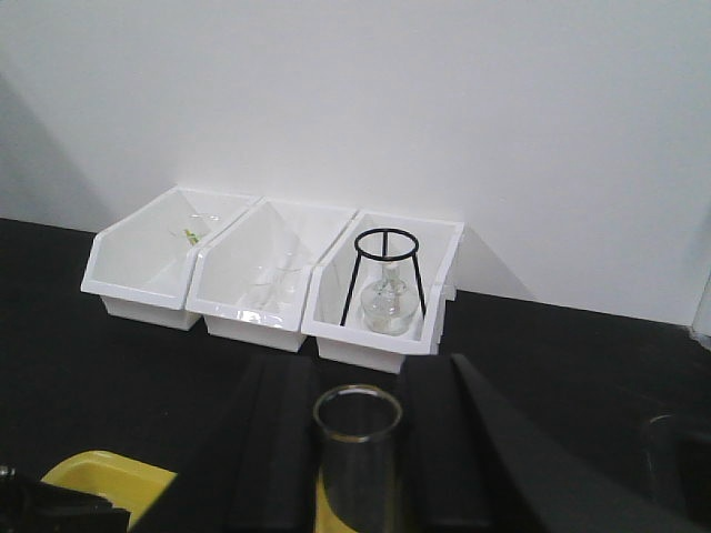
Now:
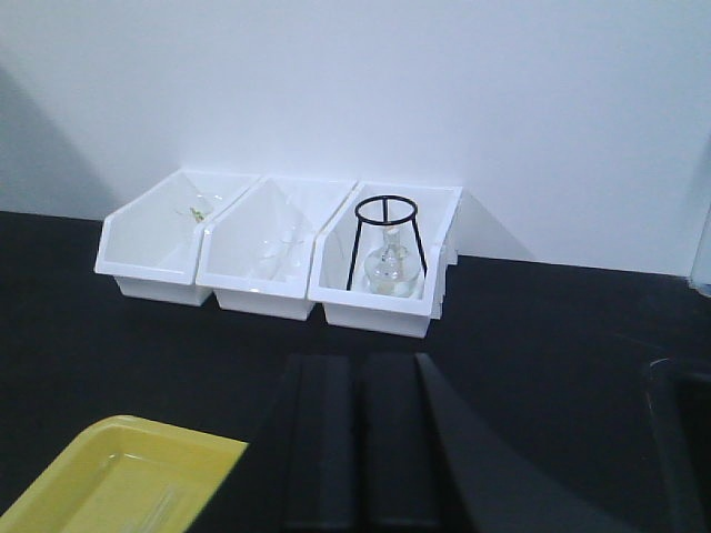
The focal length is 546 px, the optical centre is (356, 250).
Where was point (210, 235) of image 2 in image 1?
[203, 260]
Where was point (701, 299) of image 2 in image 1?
[702, 351]
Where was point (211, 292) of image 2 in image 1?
[200, 317]
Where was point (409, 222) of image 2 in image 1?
[409, 258]
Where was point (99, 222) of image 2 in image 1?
[89, 235]
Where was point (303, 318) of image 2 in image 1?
[295, 349]
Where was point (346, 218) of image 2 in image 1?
[344, 248]
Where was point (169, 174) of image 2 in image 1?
[164, 191]
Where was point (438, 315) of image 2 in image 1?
[434, 356]
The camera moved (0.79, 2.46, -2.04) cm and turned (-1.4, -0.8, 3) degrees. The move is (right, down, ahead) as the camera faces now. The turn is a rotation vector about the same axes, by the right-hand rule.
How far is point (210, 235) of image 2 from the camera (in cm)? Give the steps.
In image 1: (203, 260)
Lens distortion: small
Corrected for the turn = (203, 260) rotated by (1.4, 0.8, -3) degrees = (212, 254)
Shift in y = 254 − 235 = 19 px
Pixels from centre = 254 − 250 = 4 px
Depth = (focal length × move down − pixels from centre × move ahead) / shift = (546 × 2.46 − 4 × (-2.04)) / 19 = (1343.16 − (-8.16)) / 19 = 1351.32 / 19 = 71.1 cm
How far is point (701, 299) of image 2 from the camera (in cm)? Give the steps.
In image 1: (702, 351)
Lens distortion: small
Corrected for the turn = (702, 351) rotated by (1.4, 0.8, -3) degrees = (716, 320)
Shift in y = 320 − 299 = 21 px
Pixels from centre = 320 − 250 = 70 px
Depth = (focal length × move down − pixels from centre × move ahead) / shift = (546 × 2.46 − 70 × (-2.04)) / 21 = (1343.16 − (-142.8)) / 21 = 1485.96 / 21 = 70.8 cm
